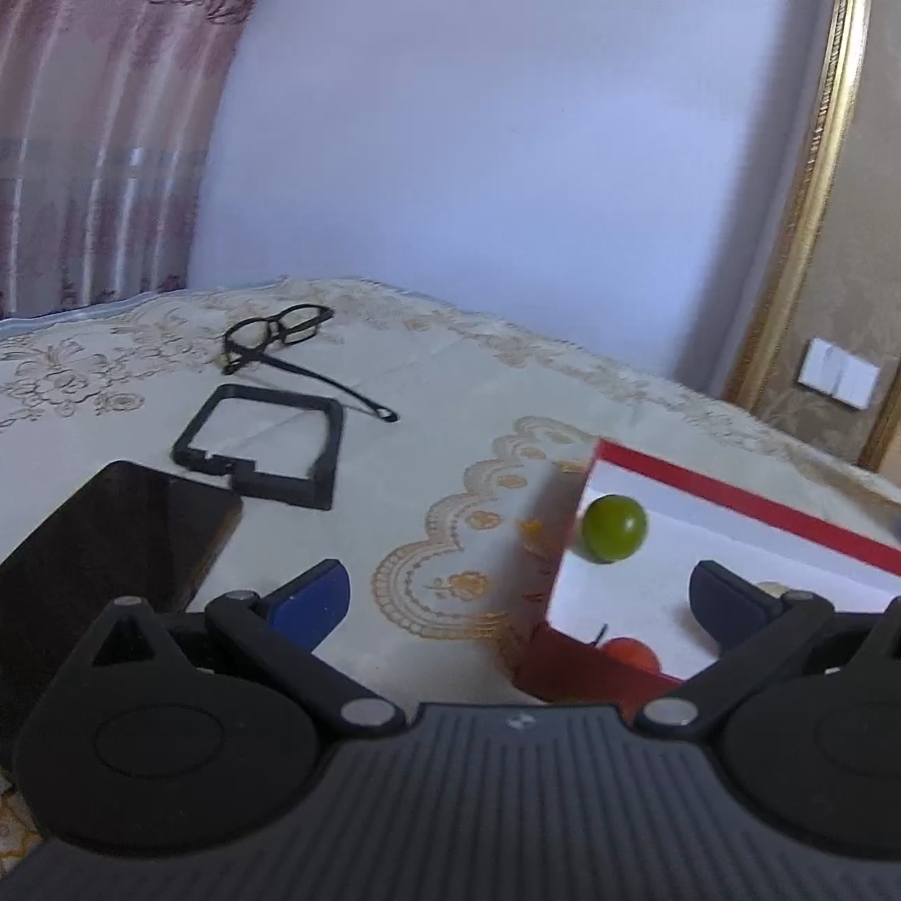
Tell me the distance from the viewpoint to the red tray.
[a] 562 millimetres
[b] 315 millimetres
[b]

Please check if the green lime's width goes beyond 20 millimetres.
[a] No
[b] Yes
[b]

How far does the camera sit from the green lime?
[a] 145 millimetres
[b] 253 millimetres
[b]

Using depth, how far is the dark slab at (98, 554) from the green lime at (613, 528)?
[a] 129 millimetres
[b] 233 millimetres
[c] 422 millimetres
[b]

